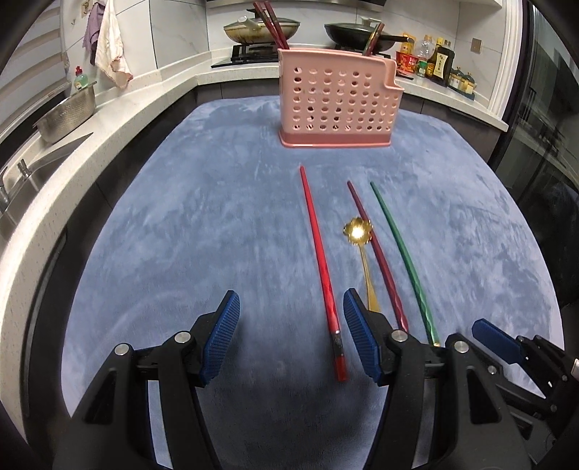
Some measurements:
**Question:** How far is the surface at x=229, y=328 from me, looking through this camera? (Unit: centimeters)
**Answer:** That's 10.4cm.

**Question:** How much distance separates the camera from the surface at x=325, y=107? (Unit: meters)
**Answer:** Roughly 0.267m from the viewpoint.

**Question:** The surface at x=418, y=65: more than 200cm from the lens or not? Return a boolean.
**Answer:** False

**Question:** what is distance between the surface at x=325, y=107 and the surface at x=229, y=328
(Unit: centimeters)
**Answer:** Close to 28.7cm.

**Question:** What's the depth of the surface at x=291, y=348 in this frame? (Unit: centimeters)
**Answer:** Maybe 15.1cm.

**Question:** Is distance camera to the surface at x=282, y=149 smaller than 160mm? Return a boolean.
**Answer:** False

